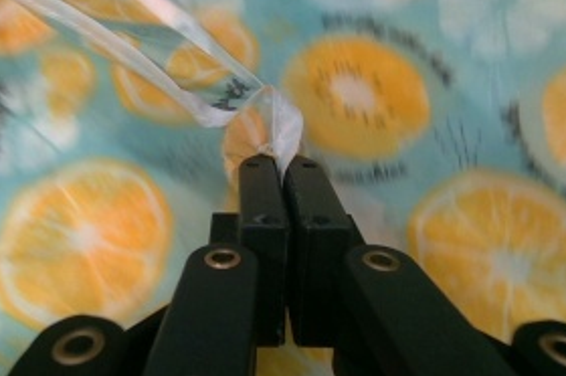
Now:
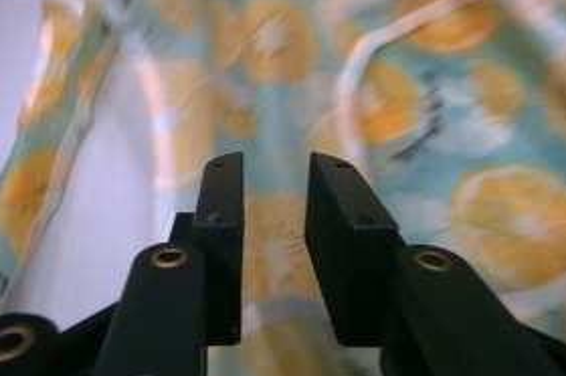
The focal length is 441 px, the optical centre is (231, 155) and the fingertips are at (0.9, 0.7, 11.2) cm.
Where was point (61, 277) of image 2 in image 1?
out of view
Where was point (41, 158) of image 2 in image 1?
out of view
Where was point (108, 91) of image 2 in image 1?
out of view
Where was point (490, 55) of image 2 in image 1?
[62, 43]
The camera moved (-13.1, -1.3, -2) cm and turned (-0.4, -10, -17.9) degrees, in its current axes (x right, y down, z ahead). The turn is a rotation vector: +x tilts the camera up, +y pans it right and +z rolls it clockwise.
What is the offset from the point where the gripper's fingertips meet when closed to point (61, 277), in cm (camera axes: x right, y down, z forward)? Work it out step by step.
In image 1: out of view, so can't triangulate
Depth by eye ≈ 15.9 cm
Right of the camera = (x - centre x) × depth / focal length = (61 - 231) × 15.9 / 441 = -6.1 cm
Down from the camera = (y - centre y) × depth / focal length = (277 - 155) × 15.9 / 441 = 4.4 cm
Offset = (right, down, depth) - fingertips = (-6.1, 4.4, 15.9) - (0.9, 0.7, 11.2) = (-7.0, 3.7, 4.7) cm
Between the fingers? no
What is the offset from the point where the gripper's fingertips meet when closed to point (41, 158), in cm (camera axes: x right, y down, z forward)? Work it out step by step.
In image 1: out of view, so can't triangulate
Depth by eye ≈ 18.1 cm
Right of the camera = (x - centre x) × depth / focal length = (41 - 231) × 18.1 / 441 = -7.8 cm
Down from the camera = (y - centre y) × depth / focal length = (158 - 155) × 18.1 / 441 = 0.1 cm
Offset = (right, down, depth) - fingertips = (-7.8, 0.1, 18.1) - (0.9, 0.7, 11.2) = (-8.7, -0.6, 6.9) cm
Between the fingers? no
